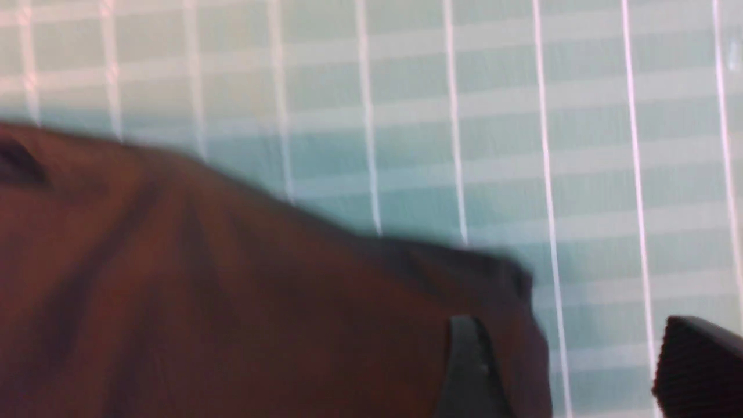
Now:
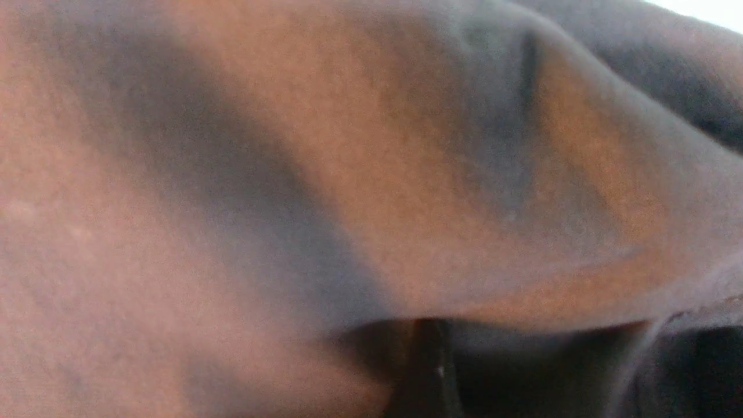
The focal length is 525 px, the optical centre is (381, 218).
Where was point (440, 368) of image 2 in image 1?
on the gripper
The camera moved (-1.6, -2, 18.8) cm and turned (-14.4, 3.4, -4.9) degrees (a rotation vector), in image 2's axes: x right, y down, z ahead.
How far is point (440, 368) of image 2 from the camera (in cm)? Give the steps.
Same point in image 1: it moves with the camera, so can't triangulate
Estimated depth ≈ 9.0 cm
